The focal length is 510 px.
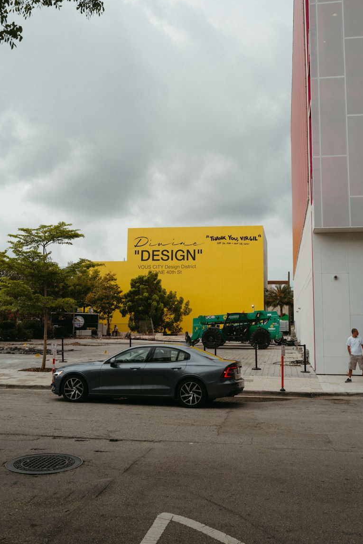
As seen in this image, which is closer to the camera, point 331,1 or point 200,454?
point 200,454

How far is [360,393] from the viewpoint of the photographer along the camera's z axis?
13.4m

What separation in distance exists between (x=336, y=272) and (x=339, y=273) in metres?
0.11

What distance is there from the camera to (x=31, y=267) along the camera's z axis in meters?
18.8

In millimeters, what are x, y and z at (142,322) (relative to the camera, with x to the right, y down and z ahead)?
(-3449, 4357, 45123)

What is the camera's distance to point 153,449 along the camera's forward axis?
7.27 m

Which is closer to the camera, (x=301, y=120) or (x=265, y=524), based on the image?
(x=265, y=524)

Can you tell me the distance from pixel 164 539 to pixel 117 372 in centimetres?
730

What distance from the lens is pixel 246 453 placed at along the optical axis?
7036 mm

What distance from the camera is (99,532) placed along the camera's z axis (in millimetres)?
4387

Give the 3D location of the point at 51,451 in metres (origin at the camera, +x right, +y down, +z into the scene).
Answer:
(-1.78, 2.44, 7.15)

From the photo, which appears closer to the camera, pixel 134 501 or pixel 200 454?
pixel 134 501

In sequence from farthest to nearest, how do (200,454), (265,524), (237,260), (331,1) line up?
(237,260)
(331,1)
(200,454)
(265,524)

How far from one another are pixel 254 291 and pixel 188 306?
8733 millimetres

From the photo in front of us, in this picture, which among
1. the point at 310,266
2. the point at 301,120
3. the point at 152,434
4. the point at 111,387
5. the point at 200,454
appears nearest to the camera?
the point at 200,454

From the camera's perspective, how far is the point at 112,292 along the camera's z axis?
58.9 meters

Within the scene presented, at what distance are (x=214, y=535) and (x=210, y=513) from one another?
458 millimetres

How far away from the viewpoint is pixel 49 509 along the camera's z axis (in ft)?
16.2

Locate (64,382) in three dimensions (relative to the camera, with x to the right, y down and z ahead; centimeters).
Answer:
(-268, 252, 1187)

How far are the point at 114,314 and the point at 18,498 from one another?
208 ft

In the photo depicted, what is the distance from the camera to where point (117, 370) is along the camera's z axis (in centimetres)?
1141

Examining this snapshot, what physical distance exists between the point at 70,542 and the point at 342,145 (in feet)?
51.1

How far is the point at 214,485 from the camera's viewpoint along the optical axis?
18.4ft
